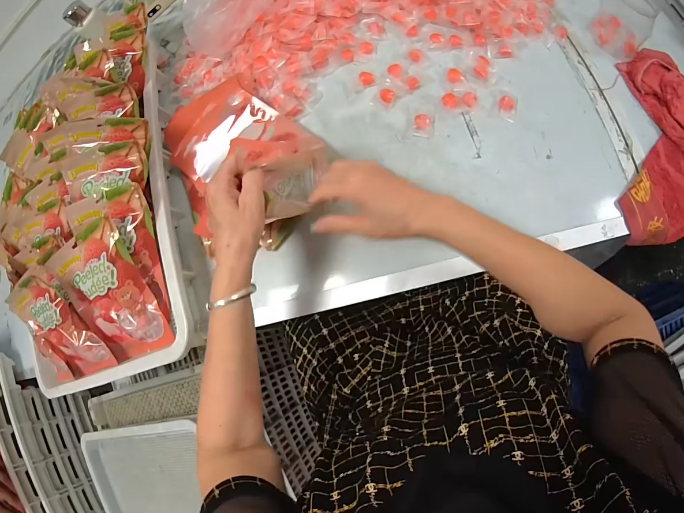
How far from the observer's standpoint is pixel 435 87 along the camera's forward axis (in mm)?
451

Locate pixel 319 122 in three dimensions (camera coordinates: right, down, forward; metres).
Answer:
(-0.032, -0.193, 0.483)

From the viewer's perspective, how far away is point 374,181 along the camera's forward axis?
0.308 m

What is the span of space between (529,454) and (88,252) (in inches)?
22.90

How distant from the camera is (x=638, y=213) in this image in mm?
355

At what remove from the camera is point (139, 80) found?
0.494 m

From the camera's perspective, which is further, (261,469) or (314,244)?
(314,244)

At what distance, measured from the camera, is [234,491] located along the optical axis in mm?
239

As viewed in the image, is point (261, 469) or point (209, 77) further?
point (209, 77)

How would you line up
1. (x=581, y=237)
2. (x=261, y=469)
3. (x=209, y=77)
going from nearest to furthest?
1. (x=261, y=469)
2. (x=581, y=237)
3. (x=209, y=77)

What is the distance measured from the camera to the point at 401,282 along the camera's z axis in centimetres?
43.1

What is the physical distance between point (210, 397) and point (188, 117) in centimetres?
43.0

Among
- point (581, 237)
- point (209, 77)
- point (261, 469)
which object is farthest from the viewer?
point (209, 77)

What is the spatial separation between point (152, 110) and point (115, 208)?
184 millimetres

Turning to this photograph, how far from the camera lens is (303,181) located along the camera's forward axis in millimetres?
425

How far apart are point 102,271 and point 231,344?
0.271 m

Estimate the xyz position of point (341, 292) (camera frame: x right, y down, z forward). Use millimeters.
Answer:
(-1, 46, 454)

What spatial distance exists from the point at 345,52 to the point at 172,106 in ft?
1.132

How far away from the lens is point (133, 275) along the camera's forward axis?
0.443 meters

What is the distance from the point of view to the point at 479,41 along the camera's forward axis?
1.413 ft

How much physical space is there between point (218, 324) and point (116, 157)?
313 mm

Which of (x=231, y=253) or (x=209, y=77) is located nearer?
(x=231, y=253)

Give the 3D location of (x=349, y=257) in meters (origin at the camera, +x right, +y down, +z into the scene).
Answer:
(0.010, 0.002, 0.461)
